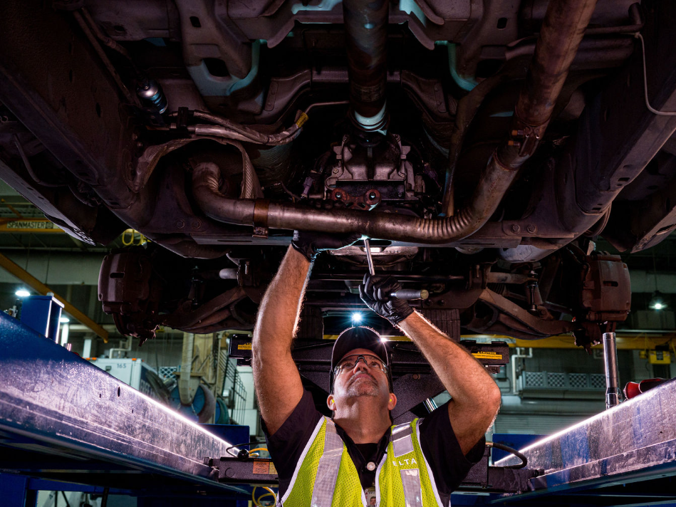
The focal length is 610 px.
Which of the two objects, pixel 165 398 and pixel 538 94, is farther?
pixel 165 398

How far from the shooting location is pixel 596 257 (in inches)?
157

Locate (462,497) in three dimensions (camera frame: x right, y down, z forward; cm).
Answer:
(79, 155, 390)

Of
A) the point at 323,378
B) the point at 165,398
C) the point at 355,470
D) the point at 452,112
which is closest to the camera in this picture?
the point at 355,470

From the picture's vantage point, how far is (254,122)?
289cm

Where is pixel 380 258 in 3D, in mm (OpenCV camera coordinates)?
(265, 29, 3787)

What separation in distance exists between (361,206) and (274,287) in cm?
98

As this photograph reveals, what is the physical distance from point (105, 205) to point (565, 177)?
2189mm

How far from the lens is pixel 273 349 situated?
2.24 m

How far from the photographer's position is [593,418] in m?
2.21

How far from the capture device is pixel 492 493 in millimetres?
3205

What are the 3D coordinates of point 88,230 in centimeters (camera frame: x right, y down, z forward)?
(-126, -12, 315)

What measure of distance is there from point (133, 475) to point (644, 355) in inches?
628

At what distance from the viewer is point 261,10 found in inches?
89.4

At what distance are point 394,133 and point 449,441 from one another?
1.65 metres

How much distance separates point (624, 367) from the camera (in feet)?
60.8

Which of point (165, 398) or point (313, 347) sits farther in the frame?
point (165, 398)

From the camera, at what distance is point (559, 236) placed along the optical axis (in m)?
3.13

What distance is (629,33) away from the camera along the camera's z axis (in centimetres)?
221

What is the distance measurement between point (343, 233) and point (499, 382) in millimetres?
16127

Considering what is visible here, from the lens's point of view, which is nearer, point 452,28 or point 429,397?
point 452,28

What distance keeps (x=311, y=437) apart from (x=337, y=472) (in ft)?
0.52

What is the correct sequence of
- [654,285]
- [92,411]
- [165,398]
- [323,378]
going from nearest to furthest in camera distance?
[92,411] → [323,378] → [165,398] → [654,285]
